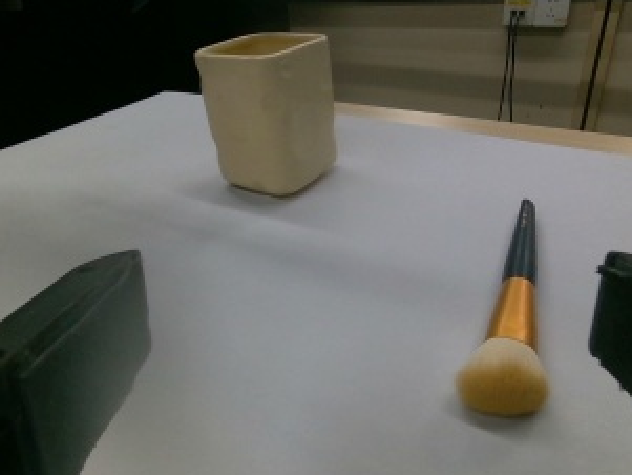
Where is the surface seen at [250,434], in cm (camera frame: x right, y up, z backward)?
(-2.7, -8.1, -18.8)

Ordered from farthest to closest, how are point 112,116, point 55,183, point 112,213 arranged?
point 112,116, point 55,183, point 112,213

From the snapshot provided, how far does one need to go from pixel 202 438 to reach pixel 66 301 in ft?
0.465

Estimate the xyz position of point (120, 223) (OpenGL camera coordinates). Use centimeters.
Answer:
(-14.9, 1.0, -35.2)

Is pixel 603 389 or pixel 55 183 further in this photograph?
pixel 55 183

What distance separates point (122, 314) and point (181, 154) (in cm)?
41.2

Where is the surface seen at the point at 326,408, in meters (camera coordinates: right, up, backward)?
(0.005, -0.073, -0.194)

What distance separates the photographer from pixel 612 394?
185 mm

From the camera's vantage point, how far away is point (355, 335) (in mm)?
229

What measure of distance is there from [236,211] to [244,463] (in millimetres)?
207

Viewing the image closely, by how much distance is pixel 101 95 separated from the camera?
0.947 m

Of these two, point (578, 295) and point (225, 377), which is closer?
point (225, 377)

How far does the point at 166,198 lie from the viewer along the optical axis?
0.382 meters

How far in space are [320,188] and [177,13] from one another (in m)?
0.899

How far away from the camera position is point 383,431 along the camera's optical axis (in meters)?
0.183

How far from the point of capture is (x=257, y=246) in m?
0.307

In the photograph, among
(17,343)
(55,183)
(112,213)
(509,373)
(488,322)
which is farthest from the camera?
(55,183)

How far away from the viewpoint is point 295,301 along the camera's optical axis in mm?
256

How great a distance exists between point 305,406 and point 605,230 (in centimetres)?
21.9

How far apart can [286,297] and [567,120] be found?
1.378m

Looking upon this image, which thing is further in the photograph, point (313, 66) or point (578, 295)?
point (313, 66)

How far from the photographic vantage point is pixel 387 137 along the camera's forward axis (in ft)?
1.471

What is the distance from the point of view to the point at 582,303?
9.07 inches
